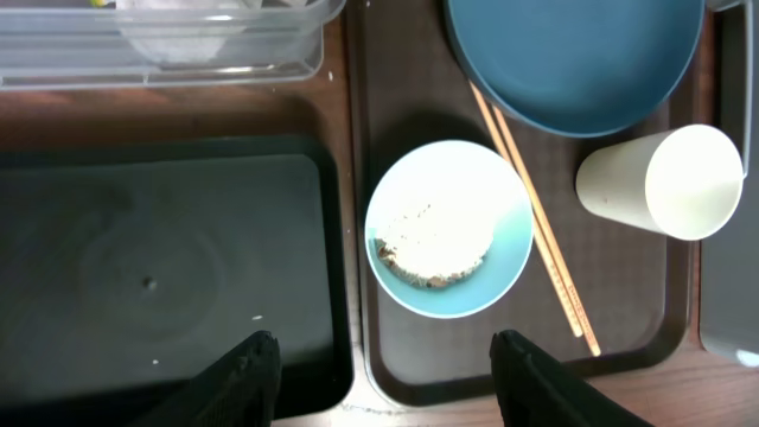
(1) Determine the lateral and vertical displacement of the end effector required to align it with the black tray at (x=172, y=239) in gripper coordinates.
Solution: Left 14.6 centimeters and down 6.1 centimeters
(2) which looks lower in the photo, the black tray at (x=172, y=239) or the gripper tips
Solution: The gripper tips
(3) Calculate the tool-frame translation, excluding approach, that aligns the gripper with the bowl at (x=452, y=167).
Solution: Right 5.1 centimeters and down 2.0 centimeters
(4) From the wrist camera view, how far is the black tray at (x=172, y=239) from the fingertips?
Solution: About 22.7 centimeters
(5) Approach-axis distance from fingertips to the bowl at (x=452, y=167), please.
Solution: About 19.4 centimeters
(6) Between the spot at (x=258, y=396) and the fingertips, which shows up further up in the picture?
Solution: The fingertips
